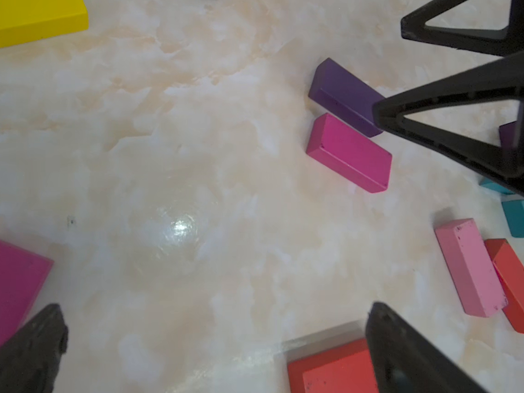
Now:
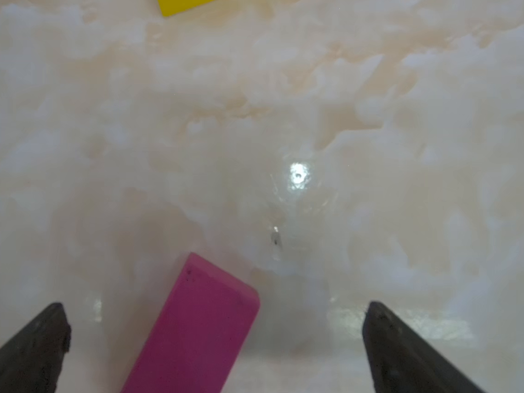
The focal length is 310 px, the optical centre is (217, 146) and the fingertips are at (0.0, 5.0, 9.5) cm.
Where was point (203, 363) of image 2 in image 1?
out of view
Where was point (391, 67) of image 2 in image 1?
[157, 95]
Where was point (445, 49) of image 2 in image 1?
[192, 85]
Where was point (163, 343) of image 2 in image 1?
out of view
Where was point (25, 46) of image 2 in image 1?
out of view
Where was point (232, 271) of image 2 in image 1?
[31, 248]
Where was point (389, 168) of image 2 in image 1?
[157, 161]
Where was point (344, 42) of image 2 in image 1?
[124, 78]
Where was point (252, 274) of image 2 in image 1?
[50, 248]
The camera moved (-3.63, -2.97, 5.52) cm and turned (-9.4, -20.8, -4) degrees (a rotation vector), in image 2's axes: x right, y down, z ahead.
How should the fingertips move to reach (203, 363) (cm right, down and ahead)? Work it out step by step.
Match in image 1: out of view, so can't triangulate
Depth: about 10.1 cm
Right of the camera: about -0.5 cm
Down from the camera: about 6.6 cm
Offset = (right, down, depth) - fingertips = (-0.5, 6.6, 10.1) - (0.0, 5.0, 9.5) = (-0.5, 1.6, 0.6) cm
Between the fingers? maybe
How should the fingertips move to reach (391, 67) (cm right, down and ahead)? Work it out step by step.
Match in image 1: (157, 95)
Lens distortion: small
Corrected for the turn = (157, 95) rotated by (9.4, 20.8, 4) degrees = (277, 40)
Parallax in x = 277 - 391 = -114 px
Pixels from centre = 277 - 217 = 60 px
Depth = (focal length * move right - pixels from centre * move ahead) / parallax = (310 * (-3.63) - 60 * 5.52) / (-114) = (-1125.3 - 331.2) / (-114) = -1456.5 / (-114) = 12.8 cm
Right of the camera: about 7.2 cm
Down from the camera: about -3.1 cm
Offset = (right, down, depth) - fingertips = (7.2, -3.1, 12.8) - (0.0, 5.0, 9.5) = (7.2, -8.1, 3.3) cm
Between the fingers? no
